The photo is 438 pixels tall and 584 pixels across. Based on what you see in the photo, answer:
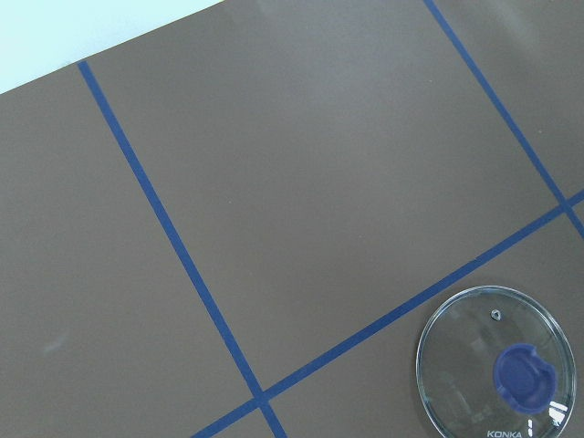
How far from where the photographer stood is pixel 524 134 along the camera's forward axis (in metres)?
0.50

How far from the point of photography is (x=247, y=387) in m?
0.41

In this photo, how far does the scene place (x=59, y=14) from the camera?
544 mm

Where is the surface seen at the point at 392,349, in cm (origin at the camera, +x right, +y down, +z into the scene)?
(10.3, 13.3, 43.5)

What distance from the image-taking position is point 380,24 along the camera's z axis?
0.51 meters

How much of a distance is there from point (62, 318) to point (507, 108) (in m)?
0.54

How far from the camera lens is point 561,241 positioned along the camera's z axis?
480mm

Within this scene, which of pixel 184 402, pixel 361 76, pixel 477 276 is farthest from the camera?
pixel 361 76

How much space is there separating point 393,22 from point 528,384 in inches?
16.73

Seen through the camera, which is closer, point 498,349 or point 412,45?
point 498,349

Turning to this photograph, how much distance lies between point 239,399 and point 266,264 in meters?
0.13

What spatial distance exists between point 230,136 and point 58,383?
29.5cm

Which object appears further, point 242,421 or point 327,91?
point 327,91

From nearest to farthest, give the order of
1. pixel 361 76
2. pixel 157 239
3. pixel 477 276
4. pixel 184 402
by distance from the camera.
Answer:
pixel 184 402 → pixel 157 239 → pixel 477 276 → pixel 361 76

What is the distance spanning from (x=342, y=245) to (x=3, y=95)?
0.39 meters

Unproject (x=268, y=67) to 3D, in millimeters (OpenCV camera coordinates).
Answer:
(-27, -176, 484)

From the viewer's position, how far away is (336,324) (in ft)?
1.42

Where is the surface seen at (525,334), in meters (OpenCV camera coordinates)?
(0.250, 0.122, 0.454)

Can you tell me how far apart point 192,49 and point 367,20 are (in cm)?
21.1

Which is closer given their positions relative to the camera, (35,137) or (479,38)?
(35,137)

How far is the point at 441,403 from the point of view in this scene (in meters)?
0.43

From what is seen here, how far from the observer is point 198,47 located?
1.572 ft

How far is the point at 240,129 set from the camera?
465 millimetres
